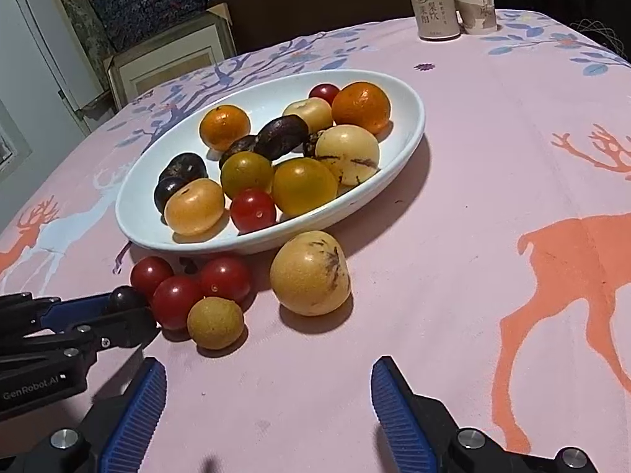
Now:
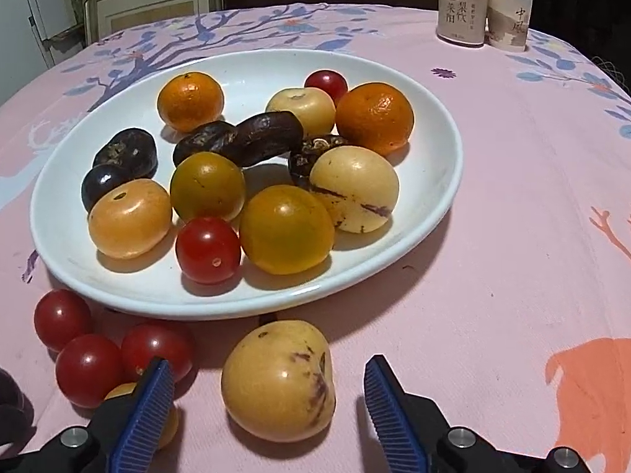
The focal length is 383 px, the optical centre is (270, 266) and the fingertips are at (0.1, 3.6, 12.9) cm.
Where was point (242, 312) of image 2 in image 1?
[278, 237]
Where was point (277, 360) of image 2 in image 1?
[300, 247]
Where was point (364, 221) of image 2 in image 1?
[357, 172]
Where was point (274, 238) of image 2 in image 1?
[295, 190]
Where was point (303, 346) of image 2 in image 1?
[318, 238]
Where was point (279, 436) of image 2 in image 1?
[312, 304]
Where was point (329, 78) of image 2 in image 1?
[326, 89]
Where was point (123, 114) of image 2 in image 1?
[173, 146]
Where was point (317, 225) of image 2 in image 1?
[322, 176]
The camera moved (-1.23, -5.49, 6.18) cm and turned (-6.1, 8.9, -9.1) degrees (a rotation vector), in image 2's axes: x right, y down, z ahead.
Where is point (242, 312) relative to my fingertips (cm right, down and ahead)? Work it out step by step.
Match in image 1: (278, 237)
Lens distortion: small
With the camera's turn undone = (278, 237) rotated by (6.1, -8.9, 9.1) degrees = (226, 192)
Parallax in y = 192 - 312 = -120 px
Pixels from centre = 192 - 266 = -74 px
Depth = (focal length * move down - pixels from centre * move ahead) / parallax = (383 * (-5.49) - (-74) * 6.18) / (-120) = (-2102.67 - (-457.32)) / (-120) = -1645.35 / (-120) = 13.7 cm
Right of the camera = (x - centre x) * depth / focal length = (242 - 270) * 13.7 / 383 = -1.0 cm
Down from the camera = (y - centre y) * depth / focal length = (312 - 266) * 13.7 / 383 = 1.6 cm
Offset = (right, down, depth) - fingertips = (-1.0, 1.6, 13.7) - (0.1, 3.6, 12.9) = (-1.1, -2.0, 0.8) cm
Would the fingertips close on that exact spot? maybe
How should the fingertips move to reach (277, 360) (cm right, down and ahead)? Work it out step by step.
Match in image 1: (300, 247)
Lens distortion: small
With the camera's turn undone = (300, 247) rotated by (6.1, -8.9, 9.1) degrees = (247, 206)
Parallax in y = 206 - 360 = -154 px
Pixels from centre = 206 - 266 = -60 px
Depth = (focal length * move down - pixels from centre * move ahead) / parallax = (383 * (-5.49) - (-60) * 6.18) / (-154) = (-2102.67 - (-370.8)) / (-154) = -1731.87 / (-154) = 11.2 cm
Right of the camera = (x - centre x) * depth / focal length = (277 - 270) * 11.2 / 383 = 0.2 cm
Down from the camera = (y - centre y) * depth / focal length = (360 - 266) * 11.2 / 383 = 2.7 cm
Offset = (right, down, depth) - fingertips = (0.2, 2.7, 11.2) - (0.1, 3.6, 12.9) = (0.1, -0.9, -1.7) cm
Would the fingertips close on that exact spot? maybe
